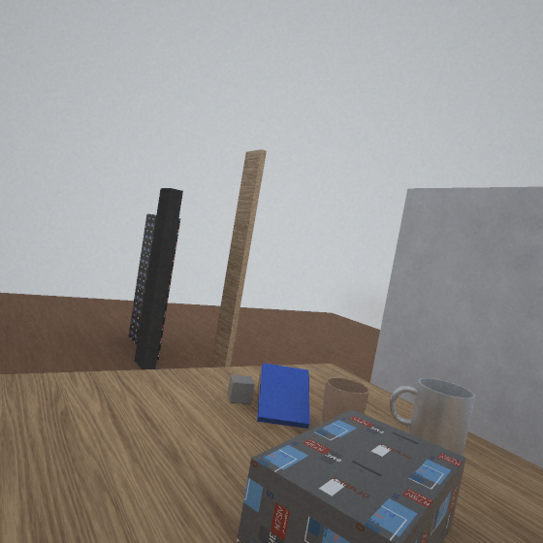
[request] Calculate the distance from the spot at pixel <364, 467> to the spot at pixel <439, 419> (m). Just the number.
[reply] 0.284
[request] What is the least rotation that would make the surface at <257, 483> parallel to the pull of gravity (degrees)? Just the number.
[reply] 0
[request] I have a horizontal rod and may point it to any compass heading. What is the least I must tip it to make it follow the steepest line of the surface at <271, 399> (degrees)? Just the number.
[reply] 37
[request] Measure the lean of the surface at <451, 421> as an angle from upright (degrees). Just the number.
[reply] 0
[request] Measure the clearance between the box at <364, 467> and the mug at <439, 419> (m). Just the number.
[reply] 0.164
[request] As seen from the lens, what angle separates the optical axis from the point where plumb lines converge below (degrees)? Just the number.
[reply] 86
